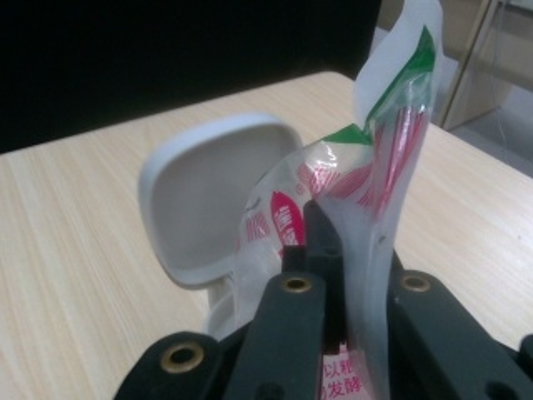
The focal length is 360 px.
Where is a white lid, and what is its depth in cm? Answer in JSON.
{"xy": [205, 169], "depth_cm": 13.9}
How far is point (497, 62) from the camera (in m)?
1.515
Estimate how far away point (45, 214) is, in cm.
33.2
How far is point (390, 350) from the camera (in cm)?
7.0
